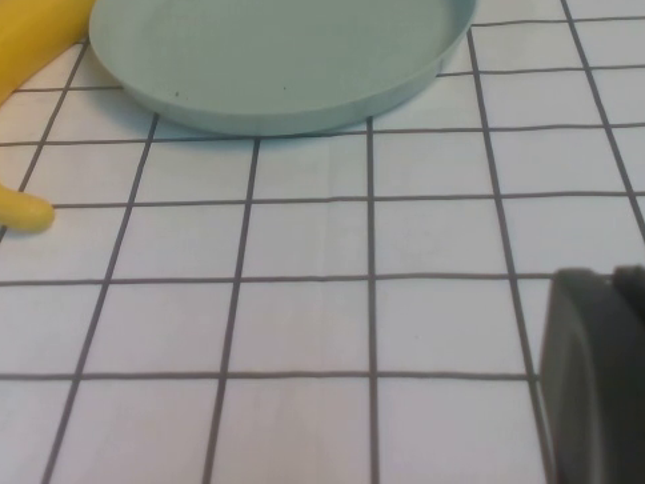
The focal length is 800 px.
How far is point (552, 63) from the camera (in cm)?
37.1
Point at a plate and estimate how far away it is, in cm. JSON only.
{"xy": [292, 20], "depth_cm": 40.5}
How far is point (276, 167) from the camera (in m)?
0.33
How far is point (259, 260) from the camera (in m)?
0.29
